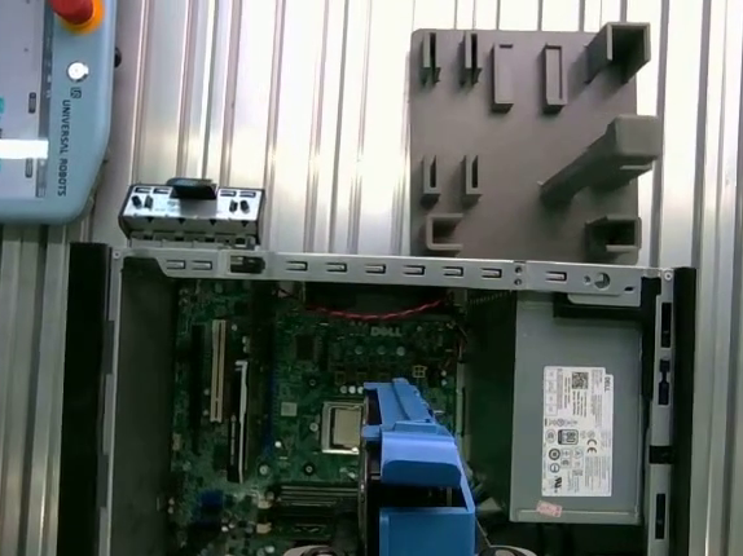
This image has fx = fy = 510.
What gripper opening do I need for the white sticker at x=576, y=459, in mm?
I'd say 41 millimeters.

what is distance of the motherboard to the camera
I need it in mm.
Roughly 440 millimeters from the viewpoint.

The white sticker at x=576, y=459 — real length, in mm?
About 77 millimeters.

